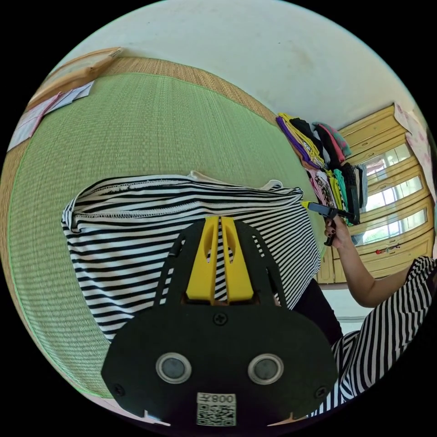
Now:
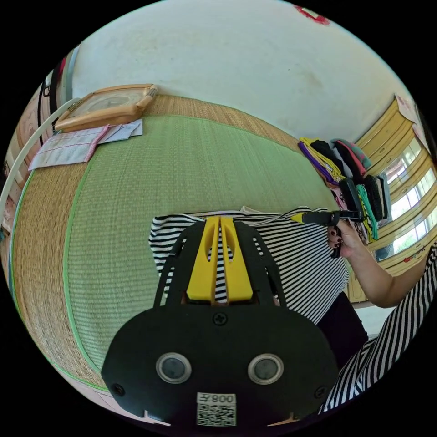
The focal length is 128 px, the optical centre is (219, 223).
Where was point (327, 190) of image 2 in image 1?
[302, 169]
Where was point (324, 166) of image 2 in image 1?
[302, 144]
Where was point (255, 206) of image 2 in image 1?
[212, 172]
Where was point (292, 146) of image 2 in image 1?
[269, 119]
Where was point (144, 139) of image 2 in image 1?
[89, 100]
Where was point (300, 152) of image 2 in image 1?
[277, 126]
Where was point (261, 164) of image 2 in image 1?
[228, 127]
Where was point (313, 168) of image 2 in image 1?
[290, 145]
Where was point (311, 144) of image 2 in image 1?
[290, 121]
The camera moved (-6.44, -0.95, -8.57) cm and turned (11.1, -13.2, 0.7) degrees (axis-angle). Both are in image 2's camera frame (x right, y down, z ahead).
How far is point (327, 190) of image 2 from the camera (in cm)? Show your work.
Same point in image 1: (302, 169)
Lens distortion: too large to triangulate
Estimated depth ≈ 84.3 cm
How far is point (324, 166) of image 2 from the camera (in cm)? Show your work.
Same point in image 1: (302, 144)
Lens distortion: too large to triangulate
Estimated depth ≈ 82.4 cm
